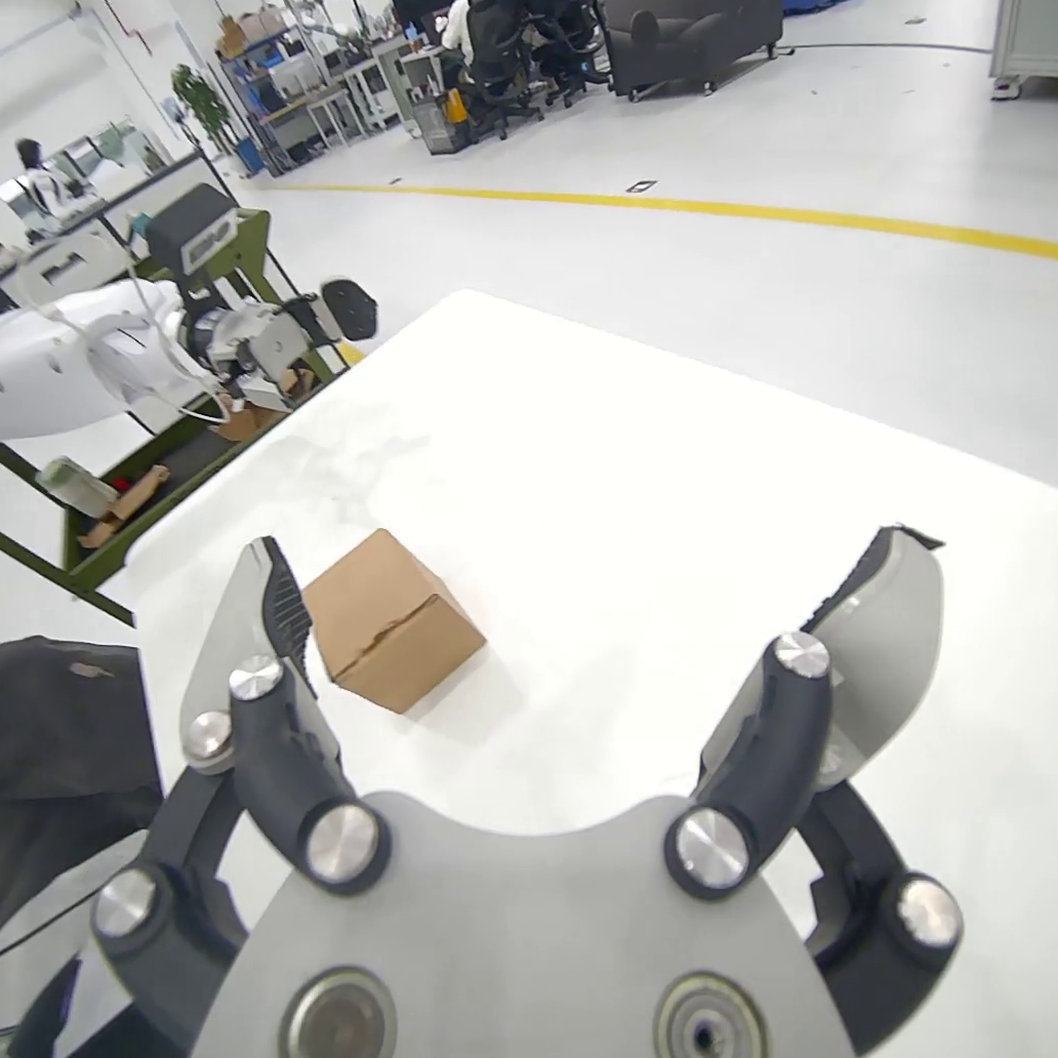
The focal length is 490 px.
1. Please work out how wide the brown carton @ (393, 631) is.
About 0.086 m.
